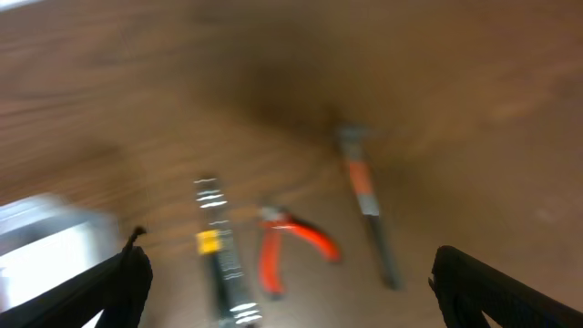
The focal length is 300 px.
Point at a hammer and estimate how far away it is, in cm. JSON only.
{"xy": [351, 132], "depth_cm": 35.0}
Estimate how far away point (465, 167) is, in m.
0.347
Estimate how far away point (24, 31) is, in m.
0.356
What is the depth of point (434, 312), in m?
0.313
